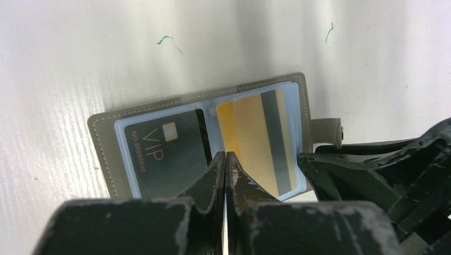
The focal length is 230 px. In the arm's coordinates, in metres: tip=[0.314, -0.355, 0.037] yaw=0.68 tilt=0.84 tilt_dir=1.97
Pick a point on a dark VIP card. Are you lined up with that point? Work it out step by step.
Dark VIP card: pixel (168, 144)
Where the gripper would land if lowered vertically: (215, 149)
Gap right in the picture ≈ -0.036 m
Gap up in the picture ≈ 0.010 m
Picture right, in the arm's axes = (cos(yaw), sin(yaw)) = (cos(0.68), sin(0.68)) = (0.778, 0.629)
Picture up, in the arm's axes = (-sin(yaw), cos(yaw)) = (-0.629, 0.778)
Move = gap right × picture right + gap up × picture up = -0.036 × (0.778, 0.629) + 0.010 × (-0.629, 0.778) = (-0.034, -0.015) m
New position = tip + move = (0.314, -0.355) + (-0.034, -0.015) = (0.280, -0.370) m
Distance to move = √((-0.034)² + (-0.015)²) = 0.037 m
Lined up (within 0.02 m)? 0.037 ≥ 0.02, so no
